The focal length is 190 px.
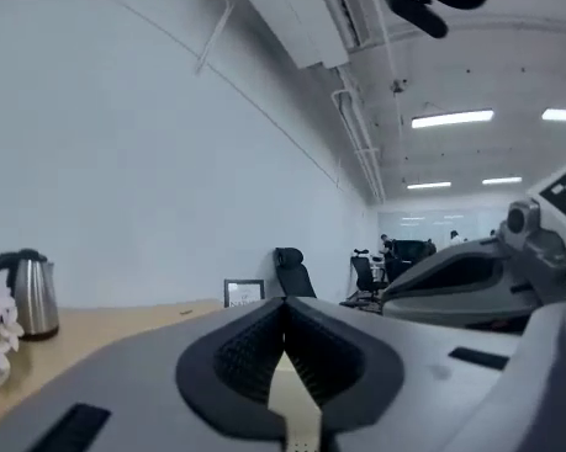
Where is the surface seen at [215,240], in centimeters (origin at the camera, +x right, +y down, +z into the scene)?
(-39.7, 9.1, 105.6)

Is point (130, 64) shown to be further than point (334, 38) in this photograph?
No

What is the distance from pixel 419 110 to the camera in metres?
2.679

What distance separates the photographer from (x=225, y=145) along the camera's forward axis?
3.583 ft

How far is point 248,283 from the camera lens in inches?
27.55

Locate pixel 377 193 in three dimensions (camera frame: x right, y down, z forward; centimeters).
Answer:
(272.6, -88.2, 496.5)

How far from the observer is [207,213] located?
1.009 m

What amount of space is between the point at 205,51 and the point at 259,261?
1535 millimetres

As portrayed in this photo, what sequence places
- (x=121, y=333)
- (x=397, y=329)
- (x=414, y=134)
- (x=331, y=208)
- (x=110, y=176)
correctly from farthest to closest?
(x=414, y=134) → (x=331, y=208) → (x=110, y=176) → (x=121, y=333) → (x=397, y=329)

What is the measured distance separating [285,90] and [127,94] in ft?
5.179

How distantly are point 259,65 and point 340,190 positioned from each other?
7.505 feet

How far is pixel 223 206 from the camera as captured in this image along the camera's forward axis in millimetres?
1105

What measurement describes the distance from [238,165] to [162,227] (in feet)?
2.127

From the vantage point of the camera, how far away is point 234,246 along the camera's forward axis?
1.184 m

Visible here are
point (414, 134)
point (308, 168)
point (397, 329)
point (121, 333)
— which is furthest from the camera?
point (414, 134)

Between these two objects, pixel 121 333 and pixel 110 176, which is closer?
pixel 121 333

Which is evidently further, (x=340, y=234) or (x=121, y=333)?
(x=340, y=234)

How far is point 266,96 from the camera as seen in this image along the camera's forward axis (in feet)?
4.699

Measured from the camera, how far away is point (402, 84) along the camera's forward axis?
1.569 meters

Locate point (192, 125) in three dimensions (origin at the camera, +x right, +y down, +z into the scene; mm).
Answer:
(-505, -561, 886)

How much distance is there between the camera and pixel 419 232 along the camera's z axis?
4995 mm

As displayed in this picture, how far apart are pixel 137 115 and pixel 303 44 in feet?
5.250

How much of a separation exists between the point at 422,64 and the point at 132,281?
152.76 inches
